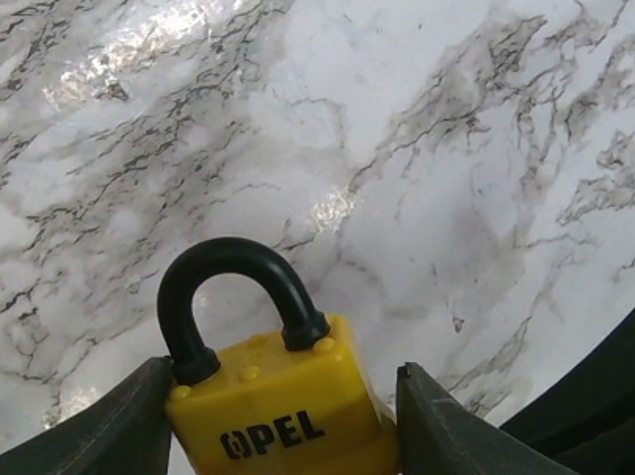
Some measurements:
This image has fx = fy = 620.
The yellow padlock @ (281,431) lies at roughly 12.8 centimetres from the camera.
The depth of the spot at pixel (8,340) is 20.9 centimetres.
Going straight from the yellow padlock @ (281,431) to the spot at pixel (152,231) covers 12.3 centimetres.
The Euclidean distance from the spot at pixel (102,52) to the spot at pixel (207,157) measures 5.1 centimetres.
The photo places the spot at pixel (152,231) at a depth of 22.9 centimetres.
Going straight from the spot at pixel (71,79) to the spot at pixel (8,340) covers 9.3 centimetres.
The spot at pixel (21,471) and the spot at pixel (482,250) are 25.3 centimetres apart.
